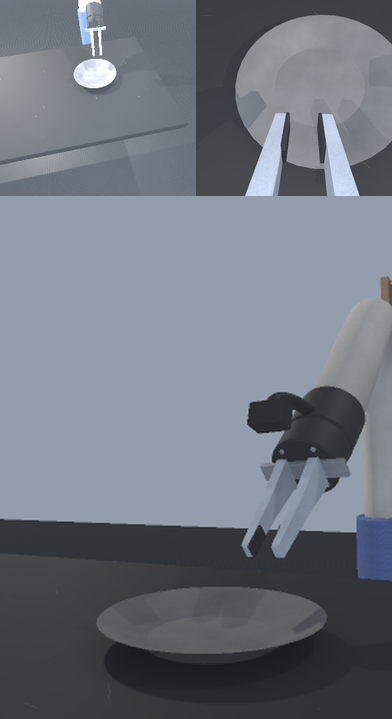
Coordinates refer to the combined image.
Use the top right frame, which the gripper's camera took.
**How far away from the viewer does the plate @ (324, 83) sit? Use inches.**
7.1 inches.

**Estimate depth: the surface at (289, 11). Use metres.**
0.240 metres.

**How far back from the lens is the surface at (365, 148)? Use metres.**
0.136 metres.

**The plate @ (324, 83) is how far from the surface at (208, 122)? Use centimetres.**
13.9 centimetres.

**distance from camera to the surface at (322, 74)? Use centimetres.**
18.6 centimetres.

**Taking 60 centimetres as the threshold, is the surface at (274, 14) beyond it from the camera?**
No.

